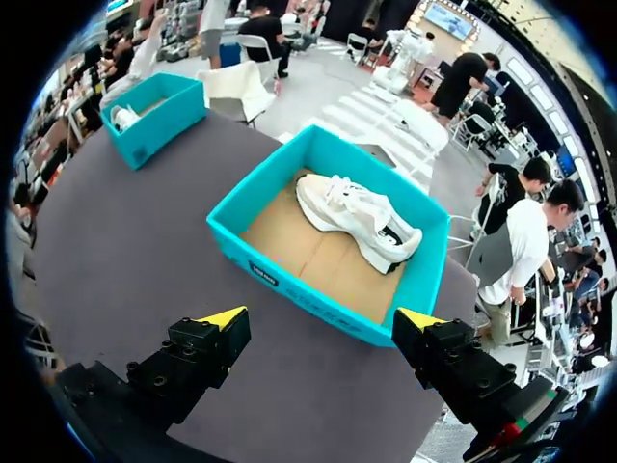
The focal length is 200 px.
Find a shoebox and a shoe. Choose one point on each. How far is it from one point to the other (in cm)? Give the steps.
Shoebox: pixel (318, 269), depth ≈ 40.9 cm
Shoe: pixel (337, 204), depth ≈ 38.1 cm
Gap across the image ≈ 13.2 cm
Depth gap = 40.9 - 38.1 = 2.8 cm
Distance = √(gap across the image² + depth gap²) = √(13.2² + 2.8²) = 13.5 cm
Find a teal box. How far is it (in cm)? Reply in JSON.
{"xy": [315, 149], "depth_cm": 44.7}
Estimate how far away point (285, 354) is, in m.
0.33
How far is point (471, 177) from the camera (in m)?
2.47
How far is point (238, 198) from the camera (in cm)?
29.8
